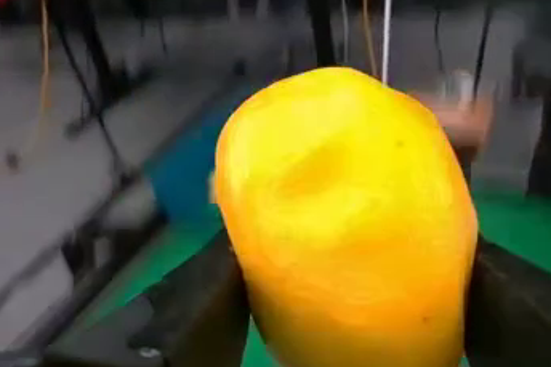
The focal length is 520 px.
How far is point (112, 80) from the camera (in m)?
2.65
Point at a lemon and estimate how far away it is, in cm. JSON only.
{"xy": [343, 231], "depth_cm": 8.0}
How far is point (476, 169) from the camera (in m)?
0.48
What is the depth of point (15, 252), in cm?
180.9
